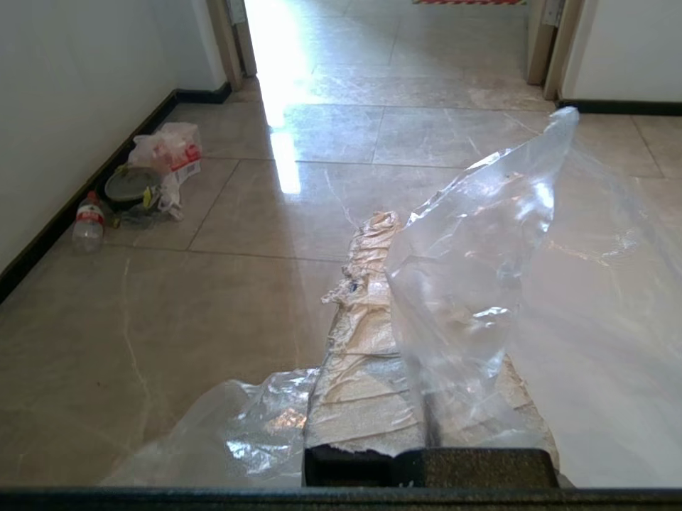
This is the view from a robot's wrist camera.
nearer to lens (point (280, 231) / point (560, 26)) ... point (280, 231)
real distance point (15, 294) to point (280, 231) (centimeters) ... 62
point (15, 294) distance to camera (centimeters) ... 108
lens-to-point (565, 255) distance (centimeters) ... 104
